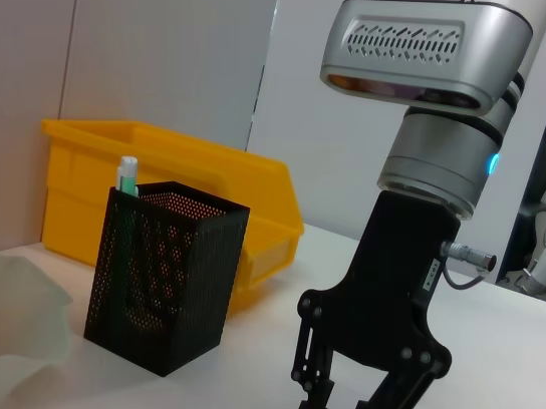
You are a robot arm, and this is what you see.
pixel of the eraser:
no eraser visible
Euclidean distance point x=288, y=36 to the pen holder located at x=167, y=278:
59.4 centimetres
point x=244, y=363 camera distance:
44.5 centimetres
